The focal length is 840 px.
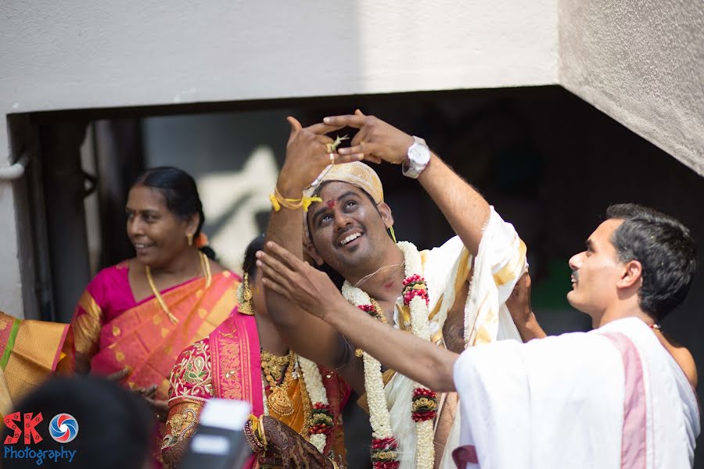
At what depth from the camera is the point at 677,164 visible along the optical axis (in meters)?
4.87

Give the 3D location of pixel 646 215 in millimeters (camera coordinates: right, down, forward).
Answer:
(918, -60, 2621)

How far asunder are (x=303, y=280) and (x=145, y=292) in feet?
6.75

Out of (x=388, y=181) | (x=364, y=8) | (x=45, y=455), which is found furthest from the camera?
(x=388, y=181)

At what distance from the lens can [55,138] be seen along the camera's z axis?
477 cm

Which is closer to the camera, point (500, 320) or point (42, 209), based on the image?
point (500, 320)

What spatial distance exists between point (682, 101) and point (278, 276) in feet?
4.85

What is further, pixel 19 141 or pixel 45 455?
pixel 19 141

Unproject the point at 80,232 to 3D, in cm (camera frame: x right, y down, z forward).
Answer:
(-160, -1, 496)

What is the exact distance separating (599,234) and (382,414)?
40.4 inches

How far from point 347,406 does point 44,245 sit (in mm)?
3067

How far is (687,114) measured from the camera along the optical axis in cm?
281

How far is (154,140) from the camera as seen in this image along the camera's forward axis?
7.49 meters

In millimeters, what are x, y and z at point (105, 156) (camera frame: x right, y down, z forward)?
(-1946, -614, 6629)

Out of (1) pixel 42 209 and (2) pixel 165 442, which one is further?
(1) pixel 42 209

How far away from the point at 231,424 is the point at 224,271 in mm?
3018

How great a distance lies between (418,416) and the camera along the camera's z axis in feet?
10.1

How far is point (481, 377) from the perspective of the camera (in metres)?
2.30

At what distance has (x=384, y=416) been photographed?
3076 millimetres

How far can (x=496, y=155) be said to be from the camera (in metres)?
6.79

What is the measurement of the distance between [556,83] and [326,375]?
173 cm

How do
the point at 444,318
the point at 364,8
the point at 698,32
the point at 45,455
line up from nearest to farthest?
1. the point at 45,455
2. the point at 698,32
3. the point at 444,318
4. the point at 364,8

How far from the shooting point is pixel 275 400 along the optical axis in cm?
313
